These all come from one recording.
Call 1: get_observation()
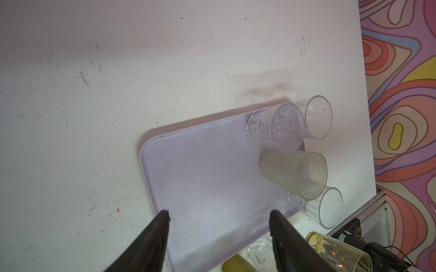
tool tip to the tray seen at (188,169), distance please 20.6 cm.
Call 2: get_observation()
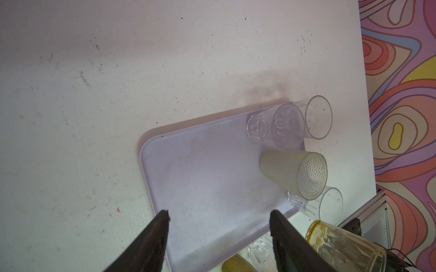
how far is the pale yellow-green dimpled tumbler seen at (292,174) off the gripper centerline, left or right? 12.9 cm right.
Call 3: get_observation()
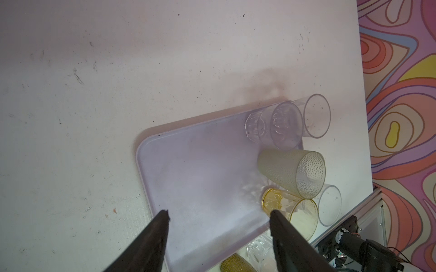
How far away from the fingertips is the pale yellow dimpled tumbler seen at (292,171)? 21.0 cm.
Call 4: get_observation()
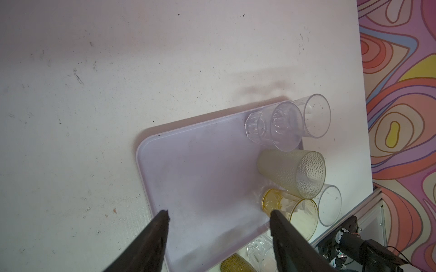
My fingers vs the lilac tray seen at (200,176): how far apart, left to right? 3.4 cm left.
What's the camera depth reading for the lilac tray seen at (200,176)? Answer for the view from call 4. 30.0 cm.
